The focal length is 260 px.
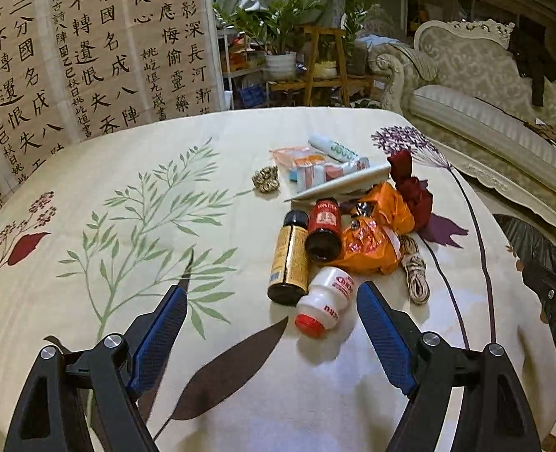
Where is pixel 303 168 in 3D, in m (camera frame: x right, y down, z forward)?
(0.024, -0.054, 0.232)

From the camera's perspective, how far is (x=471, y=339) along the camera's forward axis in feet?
0.404

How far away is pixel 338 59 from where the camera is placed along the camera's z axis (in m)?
1.023

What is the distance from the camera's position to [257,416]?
0.107 metres

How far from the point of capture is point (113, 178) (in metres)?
0.283

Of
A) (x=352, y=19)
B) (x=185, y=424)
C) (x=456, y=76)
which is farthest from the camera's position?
(x=456, y=76)

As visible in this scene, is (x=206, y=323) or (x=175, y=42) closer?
(x=206, y=323)

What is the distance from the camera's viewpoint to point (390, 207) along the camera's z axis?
0.151 meters

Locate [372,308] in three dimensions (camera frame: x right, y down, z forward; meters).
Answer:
(0.040, 0.035, 0.099)

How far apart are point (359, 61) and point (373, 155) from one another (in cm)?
115.5

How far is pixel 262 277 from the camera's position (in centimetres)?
17.4

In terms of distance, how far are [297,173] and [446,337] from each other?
187mm

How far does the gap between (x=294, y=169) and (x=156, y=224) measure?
0.480ft

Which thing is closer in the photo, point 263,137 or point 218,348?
point 218,348

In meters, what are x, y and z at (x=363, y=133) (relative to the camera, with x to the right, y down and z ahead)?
(0.123, -0.131, 0.332)

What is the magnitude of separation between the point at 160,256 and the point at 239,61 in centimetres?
135.5

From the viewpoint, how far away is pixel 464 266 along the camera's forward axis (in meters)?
0.165

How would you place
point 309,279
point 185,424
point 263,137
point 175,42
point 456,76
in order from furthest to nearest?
1. point 456,76
2. point 175,42
3. point 263,137
4. point 309,279
5. point 185,424

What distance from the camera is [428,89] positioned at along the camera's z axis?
1.181 metres

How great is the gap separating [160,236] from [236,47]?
155.7 cm

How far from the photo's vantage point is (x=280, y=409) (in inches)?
4.35

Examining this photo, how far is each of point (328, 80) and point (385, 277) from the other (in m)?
1.203

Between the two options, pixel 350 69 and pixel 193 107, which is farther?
pixel 350 69
